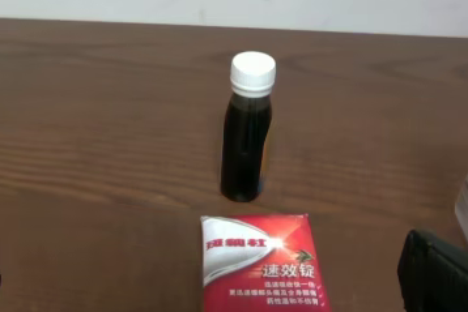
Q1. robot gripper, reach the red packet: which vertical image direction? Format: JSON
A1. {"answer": "down"}

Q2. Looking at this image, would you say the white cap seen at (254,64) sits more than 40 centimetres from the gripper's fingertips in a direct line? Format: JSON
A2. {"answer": false}

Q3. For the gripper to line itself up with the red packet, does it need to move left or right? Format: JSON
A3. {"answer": "right"}

